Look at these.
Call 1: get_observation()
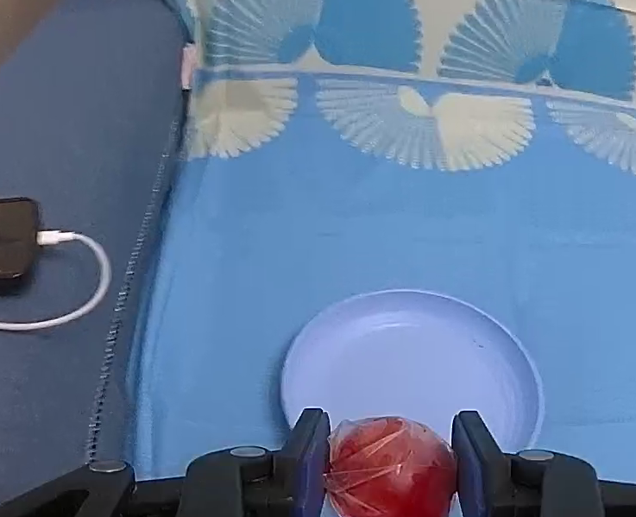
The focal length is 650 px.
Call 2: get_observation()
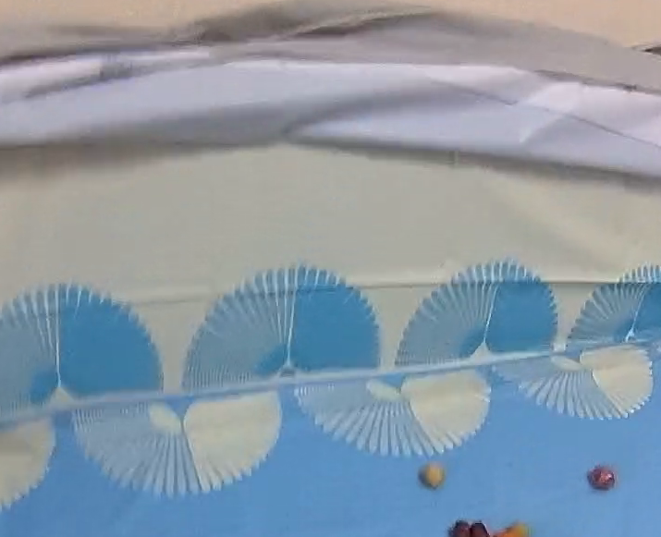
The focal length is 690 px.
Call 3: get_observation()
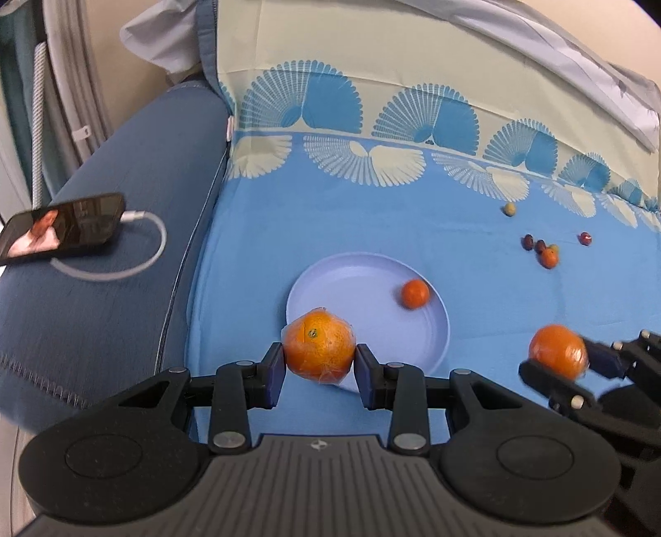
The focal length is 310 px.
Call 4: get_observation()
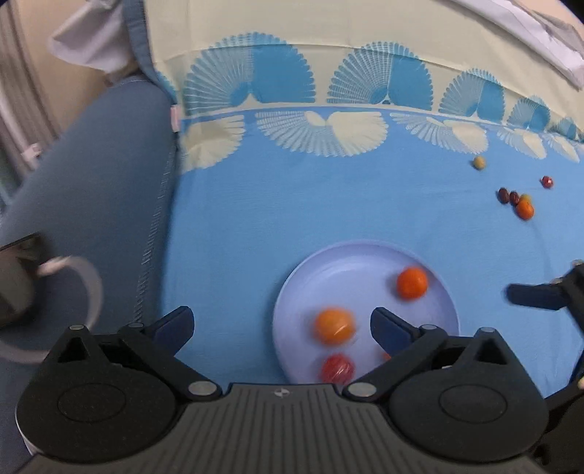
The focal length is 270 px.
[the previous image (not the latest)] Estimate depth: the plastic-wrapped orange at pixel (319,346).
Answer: 13.2 cm
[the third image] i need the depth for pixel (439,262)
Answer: 47.0 cm
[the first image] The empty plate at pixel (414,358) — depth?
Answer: 53.0 cm
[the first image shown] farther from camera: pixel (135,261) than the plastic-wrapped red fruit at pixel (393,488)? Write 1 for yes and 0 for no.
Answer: 1
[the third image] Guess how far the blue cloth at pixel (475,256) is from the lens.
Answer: 48.2 cm
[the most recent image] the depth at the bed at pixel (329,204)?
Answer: 39.9 cm
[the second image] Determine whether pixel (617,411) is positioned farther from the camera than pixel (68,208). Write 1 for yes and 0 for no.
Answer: 1
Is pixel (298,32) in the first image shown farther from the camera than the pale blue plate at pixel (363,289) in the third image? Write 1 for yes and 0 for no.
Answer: 1
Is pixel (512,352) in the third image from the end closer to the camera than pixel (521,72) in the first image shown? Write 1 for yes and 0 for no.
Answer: 0
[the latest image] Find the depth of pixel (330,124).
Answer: 52.6 cm
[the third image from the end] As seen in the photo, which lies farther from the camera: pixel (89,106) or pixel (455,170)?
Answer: pixel (455,170)
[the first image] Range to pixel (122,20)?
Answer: 67.8 cm
